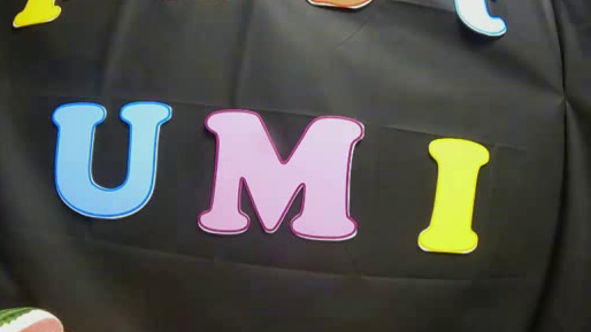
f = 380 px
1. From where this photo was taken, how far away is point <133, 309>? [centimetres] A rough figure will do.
Depth: 81cm.
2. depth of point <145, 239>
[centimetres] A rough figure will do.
About 83cm.
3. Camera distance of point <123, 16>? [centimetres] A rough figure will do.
Depth: 89cm.
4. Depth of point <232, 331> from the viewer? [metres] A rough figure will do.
Estimated at 0.81m.
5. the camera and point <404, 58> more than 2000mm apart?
no
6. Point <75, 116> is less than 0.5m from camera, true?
no
